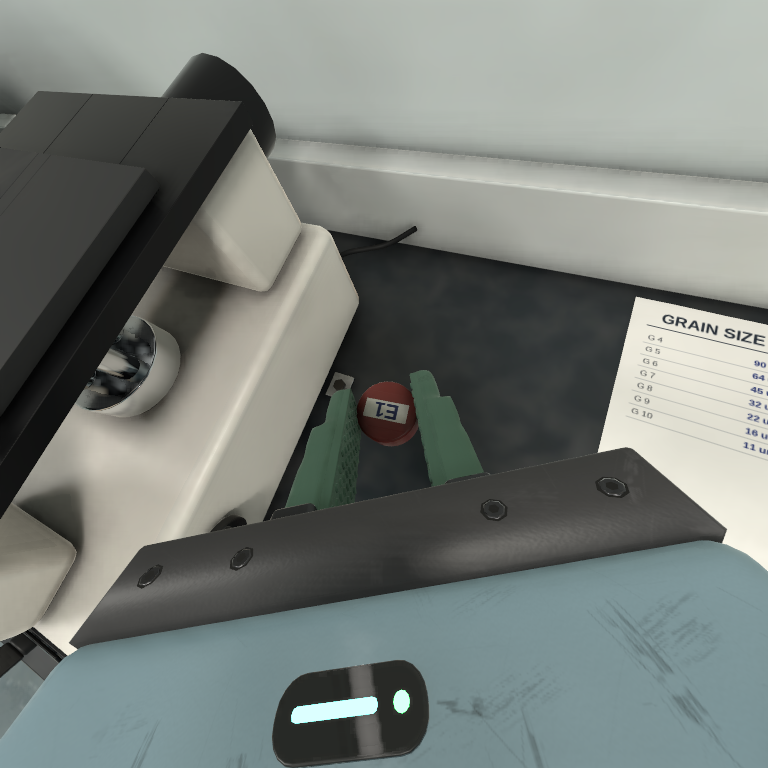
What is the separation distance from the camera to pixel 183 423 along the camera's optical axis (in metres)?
0.244

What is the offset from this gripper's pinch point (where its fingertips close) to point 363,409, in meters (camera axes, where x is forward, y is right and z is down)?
(-0.007, -0.010, 0.006)

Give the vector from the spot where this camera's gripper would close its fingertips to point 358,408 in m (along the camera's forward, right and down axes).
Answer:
(-0.006, -0.013, 0.005)

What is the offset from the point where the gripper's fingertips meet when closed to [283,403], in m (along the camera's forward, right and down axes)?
(0.145, -0.100, 0.012)

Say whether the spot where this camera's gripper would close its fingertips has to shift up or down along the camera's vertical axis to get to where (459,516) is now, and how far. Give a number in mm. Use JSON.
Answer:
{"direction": "down", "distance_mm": 18}

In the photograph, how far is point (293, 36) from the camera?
0.278 metres

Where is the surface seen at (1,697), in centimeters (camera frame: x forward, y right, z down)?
(113.6, -143.9, 118.0)

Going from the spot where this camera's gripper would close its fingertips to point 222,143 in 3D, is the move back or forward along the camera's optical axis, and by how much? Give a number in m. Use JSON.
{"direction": "forward", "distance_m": 0.024}

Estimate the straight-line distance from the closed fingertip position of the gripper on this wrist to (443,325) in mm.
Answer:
256

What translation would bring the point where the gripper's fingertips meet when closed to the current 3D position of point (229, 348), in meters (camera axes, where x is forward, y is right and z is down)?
(0.106, -0.133, -0.037)

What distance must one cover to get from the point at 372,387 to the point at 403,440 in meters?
0.030

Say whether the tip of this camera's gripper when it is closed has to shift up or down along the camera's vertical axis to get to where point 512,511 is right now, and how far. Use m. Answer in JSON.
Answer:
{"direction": "down", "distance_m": 0.016}

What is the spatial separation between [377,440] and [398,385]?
0.092ft

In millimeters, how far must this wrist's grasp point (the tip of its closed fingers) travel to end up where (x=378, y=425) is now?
17

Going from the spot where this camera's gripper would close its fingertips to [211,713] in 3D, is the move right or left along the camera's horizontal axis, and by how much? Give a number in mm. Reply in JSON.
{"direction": "left", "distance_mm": 23}

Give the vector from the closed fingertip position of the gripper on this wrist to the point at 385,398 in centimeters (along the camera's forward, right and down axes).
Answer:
(-0.7, 0.0, 0.0)

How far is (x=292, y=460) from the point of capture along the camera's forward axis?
0.364 m

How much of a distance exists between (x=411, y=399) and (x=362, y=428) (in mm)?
27

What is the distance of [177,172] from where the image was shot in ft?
0.558

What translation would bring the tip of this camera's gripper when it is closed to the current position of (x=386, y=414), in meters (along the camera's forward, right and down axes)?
(-0.010, 0.001, 0.008)
